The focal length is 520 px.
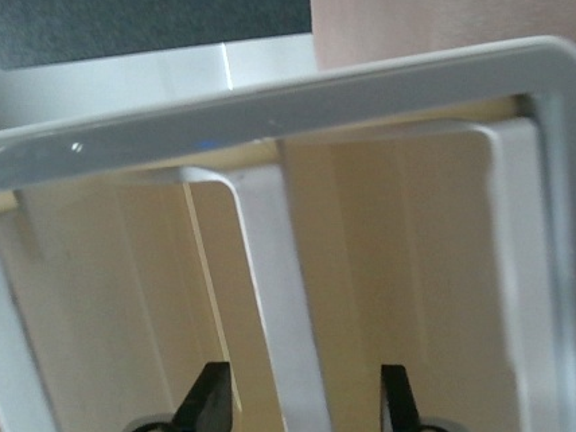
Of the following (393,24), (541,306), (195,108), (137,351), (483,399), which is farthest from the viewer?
(393,24)

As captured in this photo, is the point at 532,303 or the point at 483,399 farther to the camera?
the point at 483,399

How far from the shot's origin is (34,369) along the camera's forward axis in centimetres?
13.0

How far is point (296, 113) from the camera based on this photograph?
0.387ft

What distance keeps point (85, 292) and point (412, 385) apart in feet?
0.633

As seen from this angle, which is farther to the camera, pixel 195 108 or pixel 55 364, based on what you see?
pixel 55 364

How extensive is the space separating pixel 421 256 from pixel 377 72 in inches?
5.00

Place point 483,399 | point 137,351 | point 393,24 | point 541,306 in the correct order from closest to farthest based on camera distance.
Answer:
1. point 541,306
2. point 483,399
3. point 137,351
4. point 393,24

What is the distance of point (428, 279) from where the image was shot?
8.85 inches

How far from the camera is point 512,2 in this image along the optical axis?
0.166 metres

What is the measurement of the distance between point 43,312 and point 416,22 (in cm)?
20.9

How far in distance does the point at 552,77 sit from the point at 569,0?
34 millimetres

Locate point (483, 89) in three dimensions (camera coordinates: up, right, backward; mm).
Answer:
(30, 47, -121)

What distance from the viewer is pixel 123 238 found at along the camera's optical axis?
0.756ft

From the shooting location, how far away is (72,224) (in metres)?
0.170

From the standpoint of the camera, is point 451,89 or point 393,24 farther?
point 393,24

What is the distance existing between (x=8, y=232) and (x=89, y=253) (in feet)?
0.181

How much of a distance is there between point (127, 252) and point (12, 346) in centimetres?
10.5

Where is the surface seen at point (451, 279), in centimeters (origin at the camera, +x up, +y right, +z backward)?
(-2.4, 6.1, -19.1)

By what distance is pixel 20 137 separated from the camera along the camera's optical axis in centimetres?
11.7

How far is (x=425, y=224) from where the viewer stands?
213 mm

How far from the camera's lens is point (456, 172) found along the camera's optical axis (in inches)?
6.40

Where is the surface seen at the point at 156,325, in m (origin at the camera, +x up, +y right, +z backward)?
(-0.053, -0.063, -0.260)
